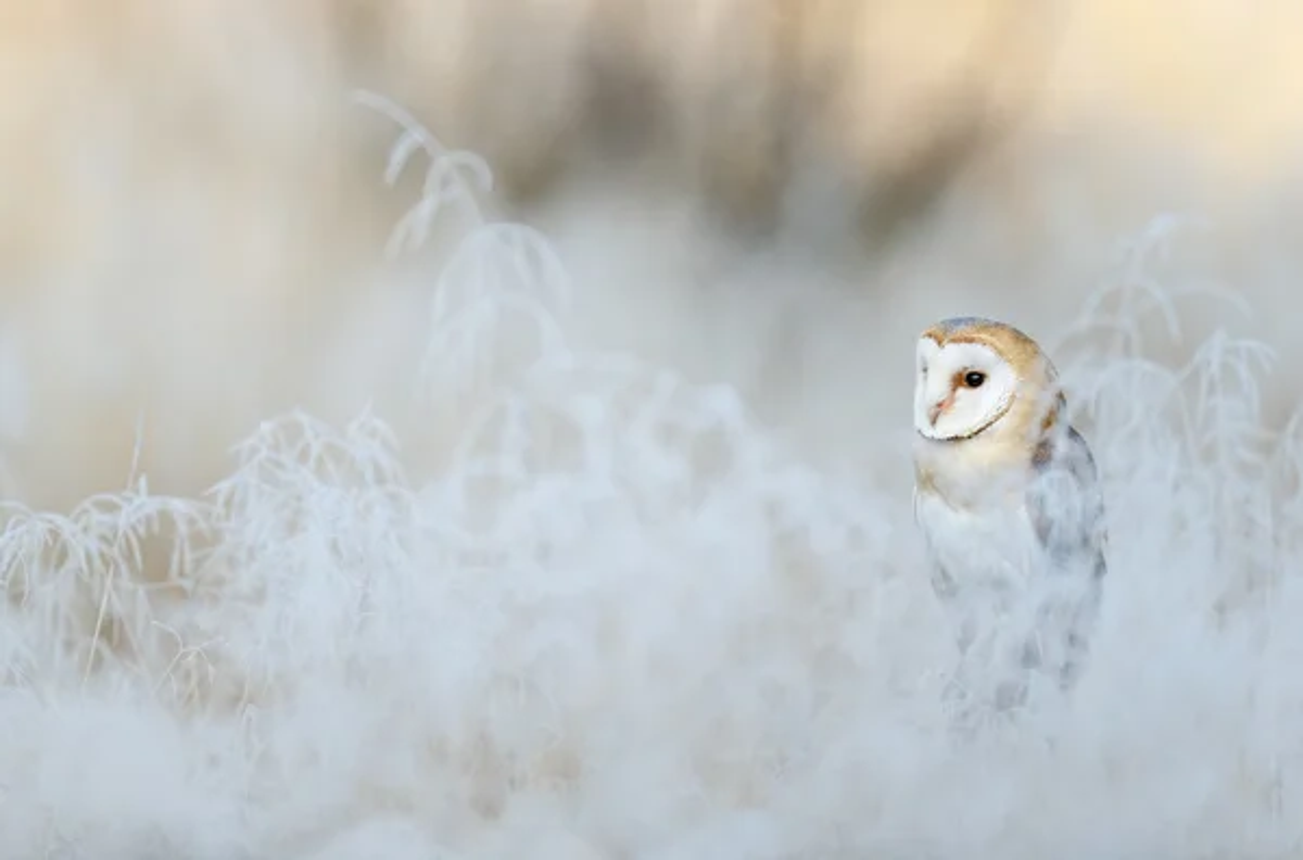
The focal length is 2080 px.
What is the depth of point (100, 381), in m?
1.469
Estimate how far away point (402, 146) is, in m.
1.473
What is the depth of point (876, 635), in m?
1.492
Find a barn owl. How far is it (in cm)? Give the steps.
Location: (1006, 504)
Endpoints: (971, 318), (1023, 696)
Apparent span = sqrt((1023 - 971)^2 + (696 - 318)^2) = 382 px
True span: about 27.0 cm
Distance = focal length * true span / apparent span = 2080 * 27.0 / 382 = 147.0 cm
